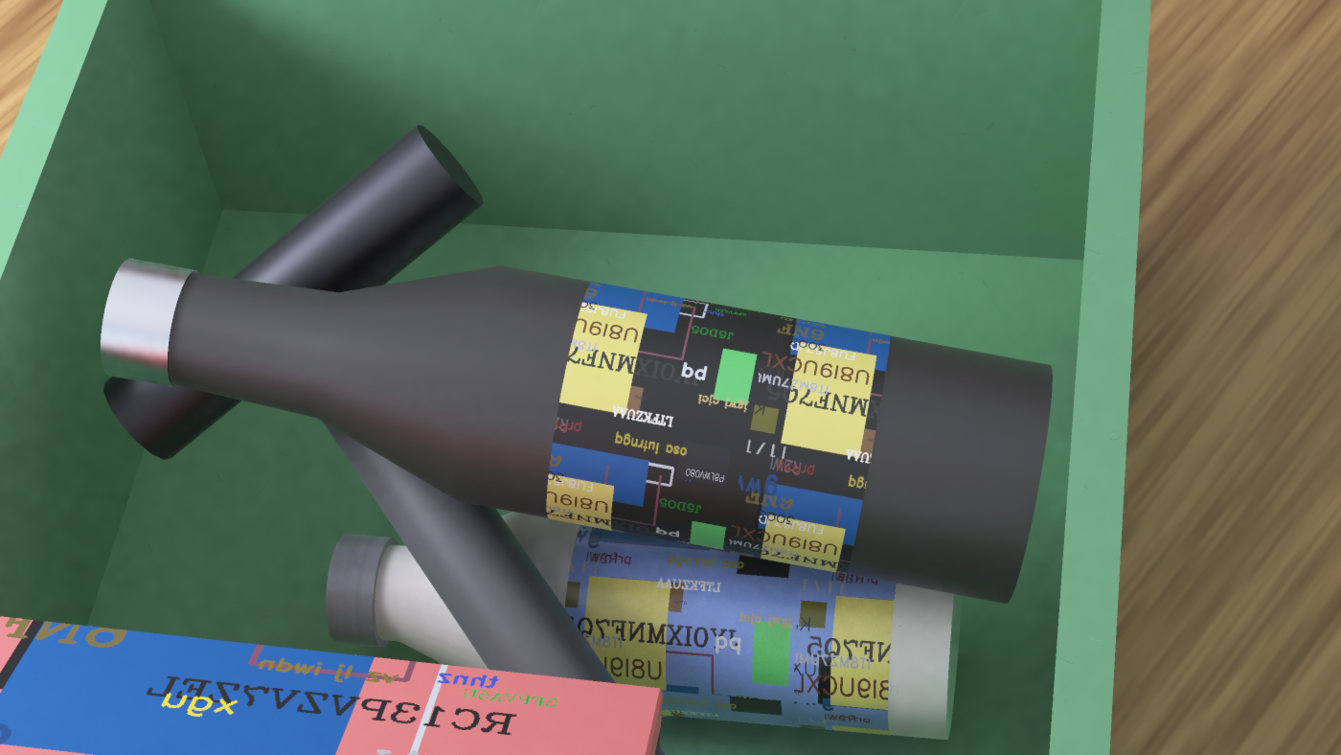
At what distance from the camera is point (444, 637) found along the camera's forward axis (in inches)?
26.72

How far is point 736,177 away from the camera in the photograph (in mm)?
774

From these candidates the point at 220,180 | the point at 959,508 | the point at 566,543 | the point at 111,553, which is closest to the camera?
the point at 959,508

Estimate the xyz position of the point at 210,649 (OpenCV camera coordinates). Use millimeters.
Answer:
(-108, 63, 599)

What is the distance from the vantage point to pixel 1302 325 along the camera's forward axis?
0.764 meters

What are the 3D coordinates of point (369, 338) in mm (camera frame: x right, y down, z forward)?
(-73, -9, 623)

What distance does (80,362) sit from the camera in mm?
716

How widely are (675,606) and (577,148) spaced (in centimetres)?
17.4

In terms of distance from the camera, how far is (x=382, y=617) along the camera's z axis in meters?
0.687

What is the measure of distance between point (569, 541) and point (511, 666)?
4.7 centimetres

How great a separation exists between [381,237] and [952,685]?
19.1 cm

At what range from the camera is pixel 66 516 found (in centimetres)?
71.4

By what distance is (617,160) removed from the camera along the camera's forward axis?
77.6 centimetres

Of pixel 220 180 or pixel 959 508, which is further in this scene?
pixel 220 180

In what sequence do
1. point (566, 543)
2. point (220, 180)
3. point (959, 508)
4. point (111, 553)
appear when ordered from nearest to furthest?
point (959, 508)
point (566, 543)
point (111, 553)
point (220, 180)

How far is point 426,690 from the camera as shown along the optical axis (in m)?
0.588

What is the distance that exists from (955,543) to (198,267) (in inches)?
11.86

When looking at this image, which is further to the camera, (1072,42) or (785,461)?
(1072,42)

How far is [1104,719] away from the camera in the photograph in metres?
0.556

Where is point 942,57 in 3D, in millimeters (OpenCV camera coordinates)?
(76, -90, 719)

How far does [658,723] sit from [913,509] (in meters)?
0.079

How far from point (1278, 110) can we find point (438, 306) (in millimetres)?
323
